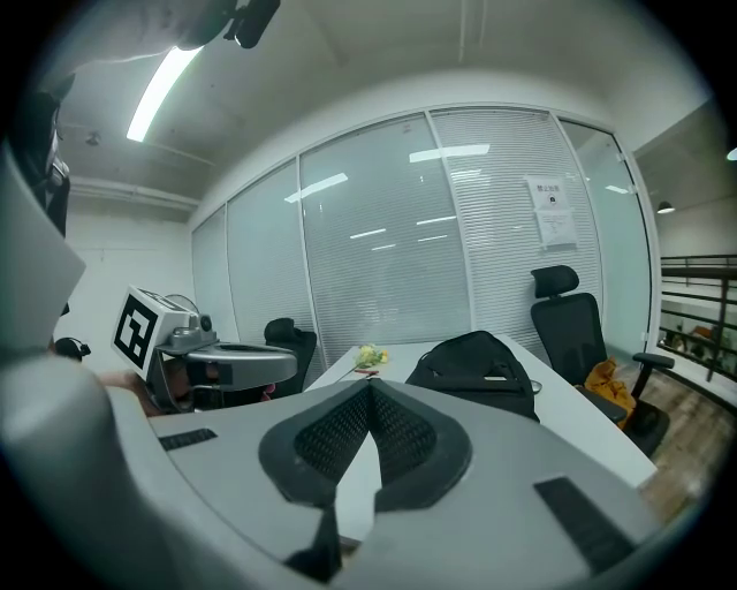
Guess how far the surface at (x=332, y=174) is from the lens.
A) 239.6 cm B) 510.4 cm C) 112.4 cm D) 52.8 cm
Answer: C)
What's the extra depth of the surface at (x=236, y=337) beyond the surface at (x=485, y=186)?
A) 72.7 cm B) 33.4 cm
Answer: A)
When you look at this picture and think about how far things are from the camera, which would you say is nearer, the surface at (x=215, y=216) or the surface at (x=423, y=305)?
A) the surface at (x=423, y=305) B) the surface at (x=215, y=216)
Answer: A)
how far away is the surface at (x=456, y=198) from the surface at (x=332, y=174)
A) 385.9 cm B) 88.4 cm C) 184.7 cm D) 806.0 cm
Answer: B)
